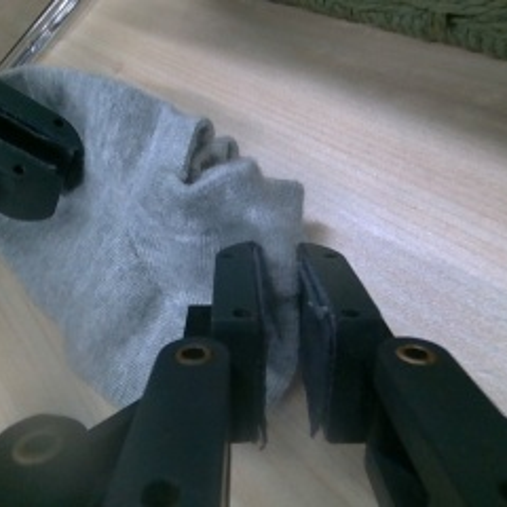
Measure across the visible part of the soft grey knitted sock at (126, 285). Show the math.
Physical span: about 7.5 cm
Opposite edges: (92, 383), (187, 117)
Span in pixels = sqrt((187 - 92)^2 + (383 - 117)^2) = 282 px
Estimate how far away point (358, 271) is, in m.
0.115
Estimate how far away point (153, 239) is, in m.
0.114
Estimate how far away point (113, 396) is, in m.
0.110
